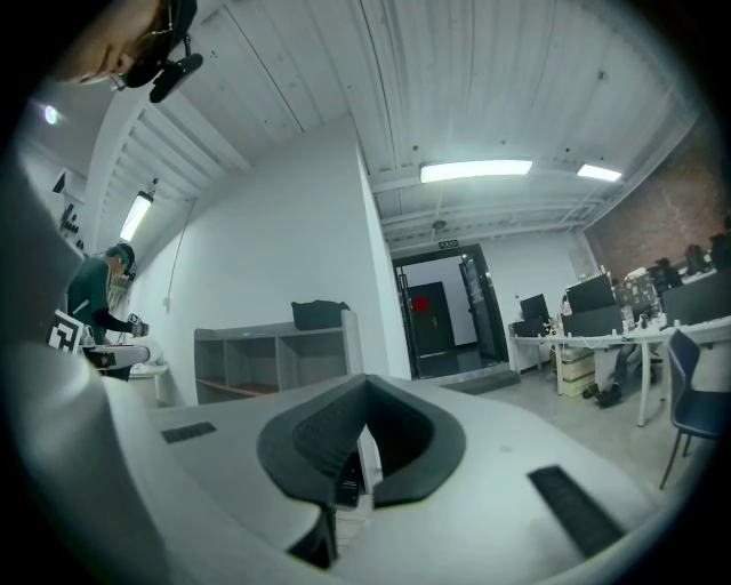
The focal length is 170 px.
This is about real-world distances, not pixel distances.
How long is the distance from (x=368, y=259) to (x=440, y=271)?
11.558 ft

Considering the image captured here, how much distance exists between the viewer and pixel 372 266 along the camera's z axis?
66.1 centimetres

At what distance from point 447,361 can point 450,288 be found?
5.296 feet

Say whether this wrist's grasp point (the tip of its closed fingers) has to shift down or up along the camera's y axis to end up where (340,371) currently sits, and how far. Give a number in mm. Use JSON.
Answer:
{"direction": "down", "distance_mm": 260}

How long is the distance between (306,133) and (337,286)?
4.565ft

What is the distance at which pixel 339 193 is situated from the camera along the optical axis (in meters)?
0.795

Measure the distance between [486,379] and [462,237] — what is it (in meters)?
2.523

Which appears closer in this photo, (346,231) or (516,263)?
(346,231)

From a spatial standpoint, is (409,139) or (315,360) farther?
(409,139)

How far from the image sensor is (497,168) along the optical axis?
1.113 meters

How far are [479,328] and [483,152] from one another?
3183 millimetres

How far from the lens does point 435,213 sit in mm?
2072

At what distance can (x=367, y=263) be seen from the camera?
2.196ft

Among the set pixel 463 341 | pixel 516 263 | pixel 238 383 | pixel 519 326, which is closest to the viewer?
pixel 238 383

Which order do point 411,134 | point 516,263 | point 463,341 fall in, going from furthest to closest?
point 463,341
point 516,263
point 411,134

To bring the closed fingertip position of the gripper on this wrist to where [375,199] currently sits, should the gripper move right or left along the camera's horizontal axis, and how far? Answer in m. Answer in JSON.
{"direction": "right", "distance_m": 0.115}

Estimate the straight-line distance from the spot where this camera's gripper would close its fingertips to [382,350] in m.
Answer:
0.504

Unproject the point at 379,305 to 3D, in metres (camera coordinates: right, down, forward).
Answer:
(0.048, 0.071, 0.616)

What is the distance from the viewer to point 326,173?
2.836 feet

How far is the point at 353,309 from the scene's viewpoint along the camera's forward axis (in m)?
0.636

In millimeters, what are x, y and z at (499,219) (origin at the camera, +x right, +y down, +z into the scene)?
(2473, -1231, 2574)

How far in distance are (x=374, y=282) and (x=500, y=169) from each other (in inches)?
64.76

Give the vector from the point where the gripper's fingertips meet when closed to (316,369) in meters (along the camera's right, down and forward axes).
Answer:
(-0.183, 0.267, 0.495)

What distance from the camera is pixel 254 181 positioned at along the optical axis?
1.050 m

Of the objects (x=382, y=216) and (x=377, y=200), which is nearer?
(x=377, y=200)

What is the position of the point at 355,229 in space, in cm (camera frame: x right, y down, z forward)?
(-4.7, -24.9, 72.1)

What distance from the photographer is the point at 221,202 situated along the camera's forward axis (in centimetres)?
112.2
